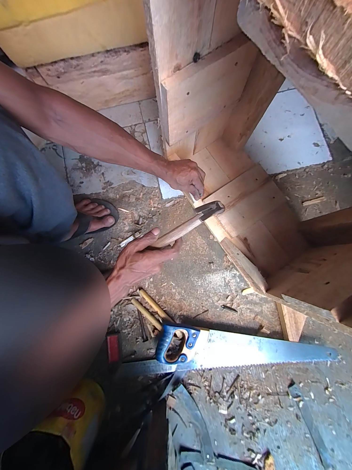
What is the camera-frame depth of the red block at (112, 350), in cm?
51.3
